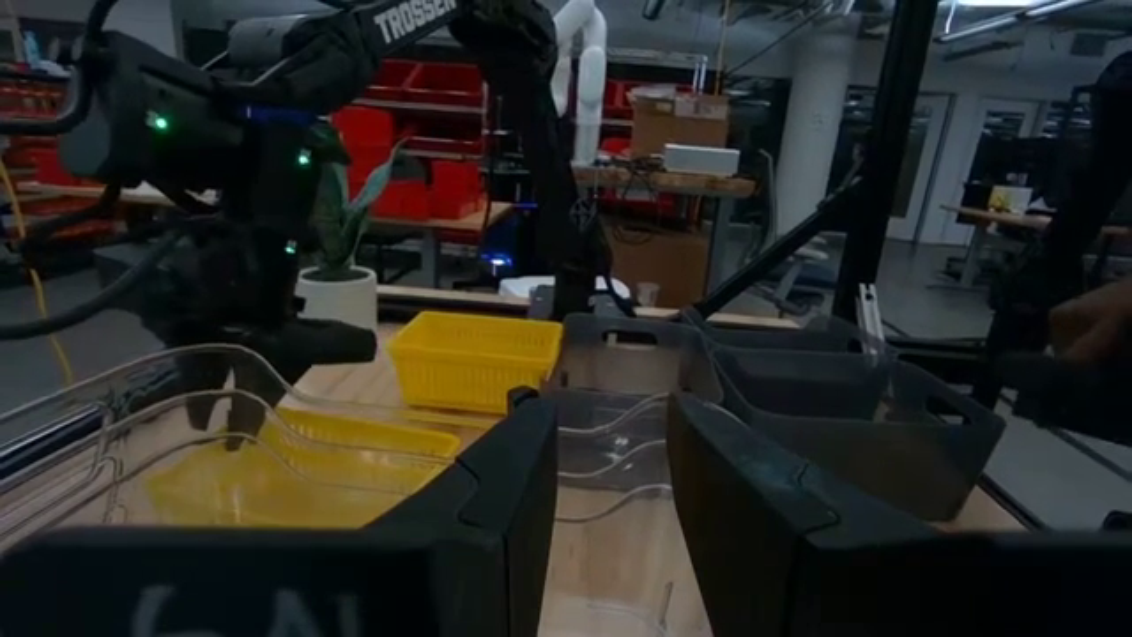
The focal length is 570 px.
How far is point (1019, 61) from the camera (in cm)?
436.5
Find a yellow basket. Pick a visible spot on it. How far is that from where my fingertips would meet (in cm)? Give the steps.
Where the fingertips would meet: at (623, 424), depth ≈ 11.0 cm
Yellow basket: at (466, 356), depth ≈ 52.6 cm
Forward = object depth - fingertip depth = 52.6 - 11.0 = 41.6 cm
Right of the fingertips ≈ -10.6 cm
Down from the fingertips ≈ 1.0 cm
Total distance = sqrt(forward^2 + right^2 + down^2) = sqrt(41.6^2 + (-10.6)^2 + 1.0^2) = 42.9 cm
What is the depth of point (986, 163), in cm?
448.4
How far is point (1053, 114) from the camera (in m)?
4.351
